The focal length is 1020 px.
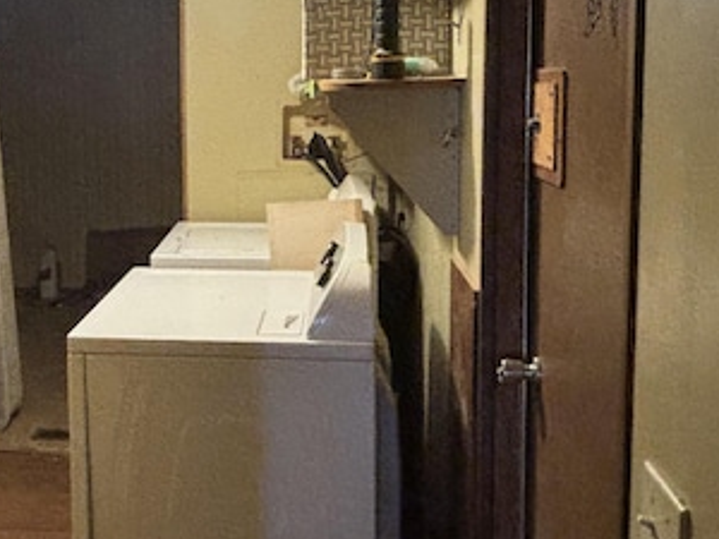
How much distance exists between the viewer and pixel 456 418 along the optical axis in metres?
2.38

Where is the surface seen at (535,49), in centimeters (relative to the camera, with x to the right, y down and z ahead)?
(31, -39, 183)

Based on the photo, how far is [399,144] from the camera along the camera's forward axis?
7.63 ft

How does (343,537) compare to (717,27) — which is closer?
(717,27)

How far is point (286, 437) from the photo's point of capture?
2.21 meters

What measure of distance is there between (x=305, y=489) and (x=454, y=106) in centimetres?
89

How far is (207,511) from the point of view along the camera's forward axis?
2.23 m

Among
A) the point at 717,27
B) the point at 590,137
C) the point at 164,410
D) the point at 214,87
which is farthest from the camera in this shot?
the point at 214,87

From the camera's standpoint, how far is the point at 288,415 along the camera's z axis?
86.7 inches

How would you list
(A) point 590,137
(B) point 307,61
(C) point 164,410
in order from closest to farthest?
1. (A) point 590,137
2. (C) point 164,410
3. (B) point 307,61

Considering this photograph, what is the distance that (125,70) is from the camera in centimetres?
625

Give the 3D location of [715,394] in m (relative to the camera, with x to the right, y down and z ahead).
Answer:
(0.29, 0.10, 0.91)

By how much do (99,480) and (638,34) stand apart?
1601 mm

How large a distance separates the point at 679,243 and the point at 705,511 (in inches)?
9.2

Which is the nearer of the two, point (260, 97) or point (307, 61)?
point (307, 61)

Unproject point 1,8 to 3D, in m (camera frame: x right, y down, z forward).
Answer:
(-2.26, -1.65, 6.10)

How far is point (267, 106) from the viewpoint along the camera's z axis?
3742mm

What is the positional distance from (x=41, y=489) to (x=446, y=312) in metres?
1.85

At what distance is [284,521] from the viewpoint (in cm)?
224

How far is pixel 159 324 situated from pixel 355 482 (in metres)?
0.55

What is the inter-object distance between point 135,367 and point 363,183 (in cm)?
155

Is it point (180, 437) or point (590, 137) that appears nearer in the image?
point (590, 137)

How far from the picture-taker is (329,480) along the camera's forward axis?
7.32 feet
